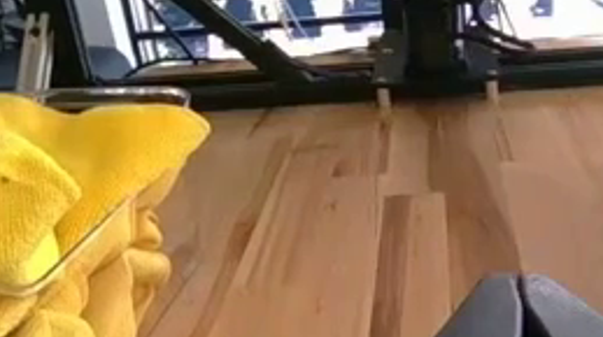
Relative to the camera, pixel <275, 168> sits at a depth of 63.3 centimeters.
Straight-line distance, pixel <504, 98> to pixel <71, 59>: 42.6 centimeters.
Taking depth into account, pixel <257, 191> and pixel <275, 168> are 4.1 centimeters apart.
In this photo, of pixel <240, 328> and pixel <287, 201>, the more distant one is pixel <287, 201>.
